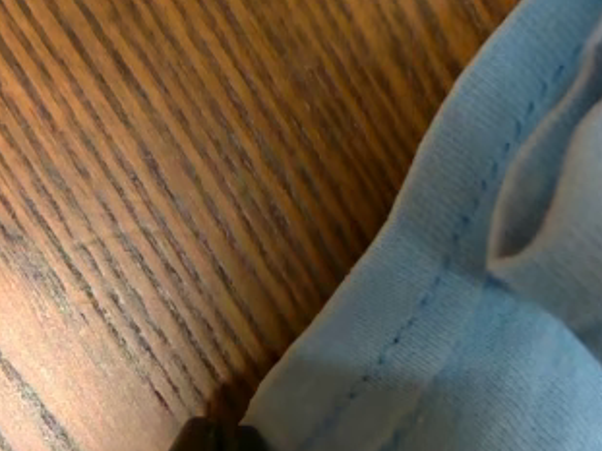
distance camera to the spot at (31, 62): 8.9 cm.
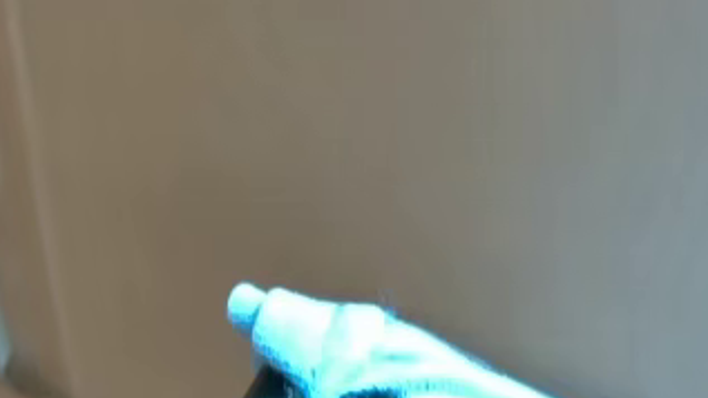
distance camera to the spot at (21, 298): 60.8 cm.
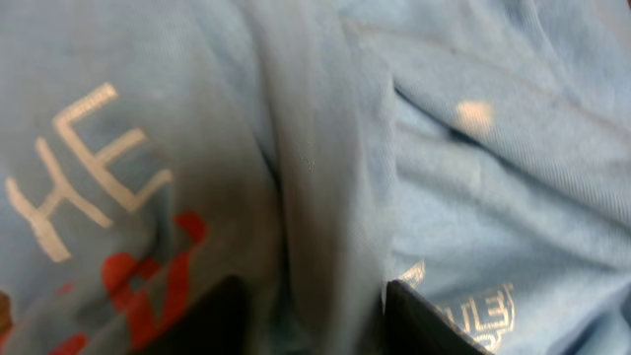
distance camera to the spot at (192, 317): 6.7 cm.
